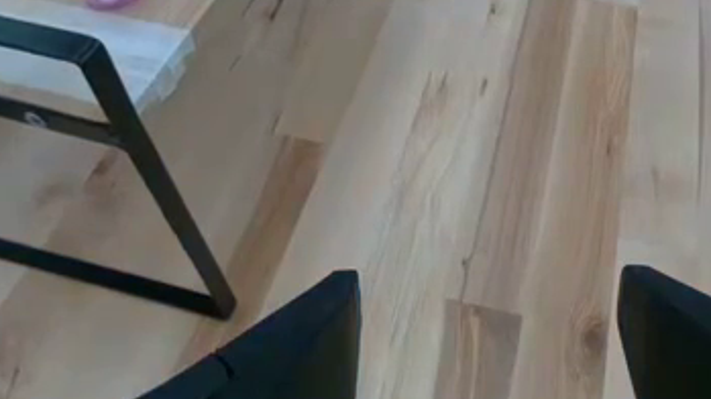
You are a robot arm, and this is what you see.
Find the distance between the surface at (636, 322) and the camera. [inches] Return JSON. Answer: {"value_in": 3.7}
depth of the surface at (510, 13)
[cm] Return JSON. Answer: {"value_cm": 46.5}
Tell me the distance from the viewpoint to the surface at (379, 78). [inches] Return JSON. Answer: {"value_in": 17.3}
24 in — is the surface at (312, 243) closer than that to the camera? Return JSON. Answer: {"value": true}
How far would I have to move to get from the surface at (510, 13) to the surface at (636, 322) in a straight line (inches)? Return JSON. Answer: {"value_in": 16.0}
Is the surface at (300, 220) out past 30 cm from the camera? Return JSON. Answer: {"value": true}
